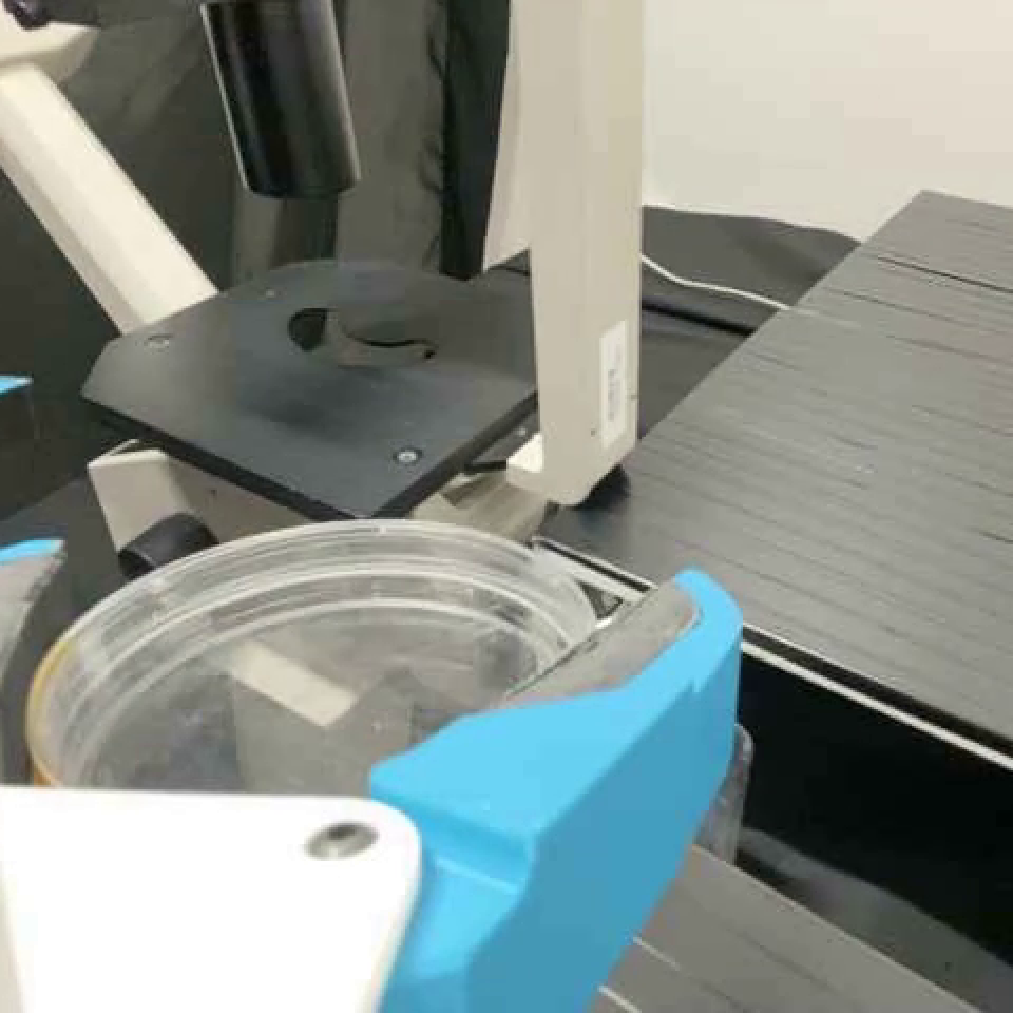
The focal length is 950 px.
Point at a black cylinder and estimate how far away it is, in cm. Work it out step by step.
Pixel: (273, 47)
Edge pixels: (226, 106), (345, 87)
Apparent size = sqrt((345 - 226)^2 + (106 - 87)^2) = 121 px
Physical size: about 4.8 cm
Distance from the camera = focal length * physical size / apparent size = 950 * 4.8 / 121 = 37.7 cm
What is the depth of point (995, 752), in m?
0.318
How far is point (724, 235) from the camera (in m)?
1.111
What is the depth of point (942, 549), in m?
0.401
